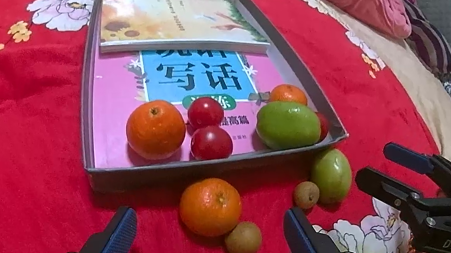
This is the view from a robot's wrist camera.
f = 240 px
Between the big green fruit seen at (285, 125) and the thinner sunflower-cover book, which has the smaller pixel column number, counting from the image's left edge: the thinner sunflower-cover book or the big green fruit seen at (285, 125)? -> The thinner sunflower-cover book
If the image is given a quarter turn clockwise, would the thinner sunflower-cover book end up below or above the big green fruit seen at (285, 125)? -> Above
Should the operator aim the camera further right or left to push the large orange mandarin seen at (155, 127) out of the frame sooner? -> Right
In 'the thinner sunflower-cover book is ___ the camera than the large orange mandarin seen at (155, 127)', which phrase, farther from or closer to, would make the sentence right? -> Farther from
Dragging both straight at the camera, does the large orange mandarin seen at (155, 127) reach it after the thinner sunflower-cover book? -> No
